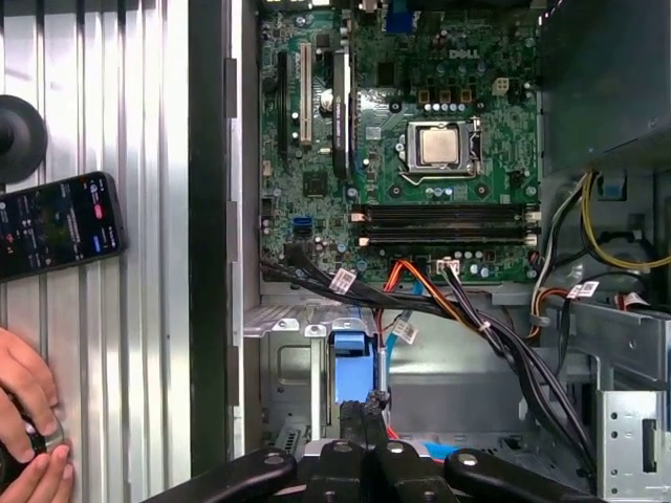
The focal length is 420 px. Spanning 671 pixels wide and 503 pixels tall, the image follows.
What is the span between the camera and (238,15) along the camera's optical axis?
219mm

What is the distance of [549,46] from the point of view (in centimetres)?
35.6

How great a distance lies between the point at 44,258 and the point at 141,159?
0.127 m

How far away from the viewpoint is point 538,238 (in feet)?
1.187

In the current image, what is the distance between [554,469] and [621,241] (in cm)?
20.4

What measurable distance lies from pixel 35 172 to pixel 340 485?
0.433 metres

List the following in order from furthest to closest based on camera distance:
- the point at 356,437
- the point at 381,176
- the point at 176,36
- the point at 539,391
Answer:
the point at 176,36 → the point at 381,176 → the point at 539,391 → the point at 356,437

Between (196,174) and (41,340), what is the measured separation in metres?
0.304

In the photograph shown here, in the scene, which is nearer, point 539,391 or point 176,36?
point 539,391

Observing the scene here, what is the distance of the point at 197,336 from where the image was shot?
21.1 centimetres

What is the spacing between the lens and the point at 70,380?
15.38 inches

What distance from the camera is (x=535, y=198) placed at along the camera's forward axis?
359 mm

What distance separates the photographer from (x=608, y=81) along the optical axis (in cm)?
27.4

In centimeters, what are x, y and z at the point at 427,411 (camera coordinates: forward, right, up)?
(37.9, 8.4, -14.2)

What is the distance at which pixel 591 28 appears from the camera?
0.959ft

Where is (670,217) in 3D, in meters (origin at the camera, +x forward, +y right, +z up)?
(0.351, 0.287, 0.033)

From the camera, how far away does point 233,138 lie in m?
0.217

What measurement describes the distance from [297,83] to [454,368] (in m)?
0.293

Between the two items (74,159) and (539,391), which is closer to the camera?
(539,391)

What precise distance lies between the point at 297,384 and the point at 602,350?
0.799 ft

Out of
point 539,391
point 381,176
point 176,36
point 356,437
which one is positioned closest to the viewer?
point 356,437

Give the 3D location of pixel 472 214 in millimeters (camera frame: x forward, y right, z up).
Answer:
(356, 118, 36)

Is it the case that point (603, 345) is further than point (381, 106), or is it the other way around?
point (381, 106)
